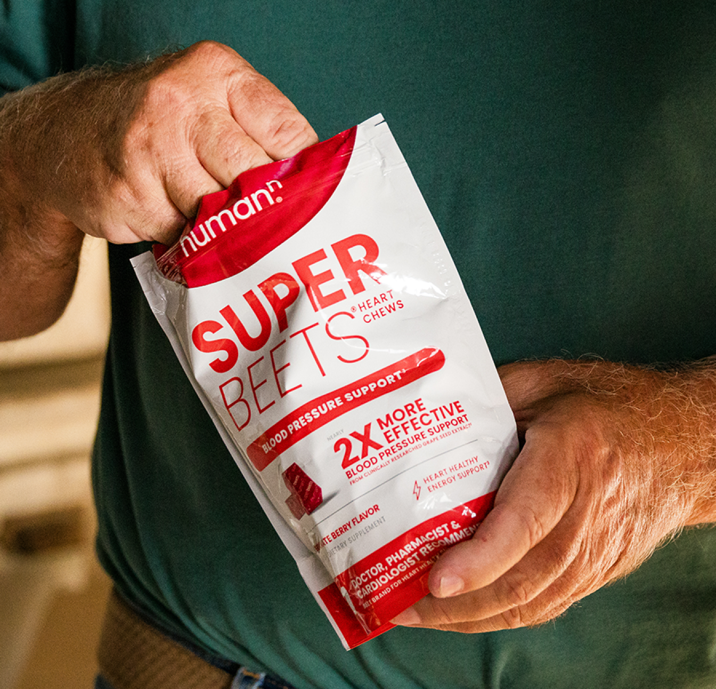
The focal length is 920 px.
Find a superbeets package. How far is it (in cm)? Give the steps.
Location: (341, 370)
Endpoints: (276, 162), (412, 602)
Size in pixels = √((412 - 276)² + (602 - 162)²) = 461 px
True size ≈ 21.0 cm
Depth = focal length × true size / size in pixels = 920 × 21.0 / 461 = 41.9 cm
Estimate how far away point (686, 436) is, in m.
0.482
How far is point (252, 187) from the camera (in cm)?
41.5
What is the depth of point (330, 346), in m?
0.416
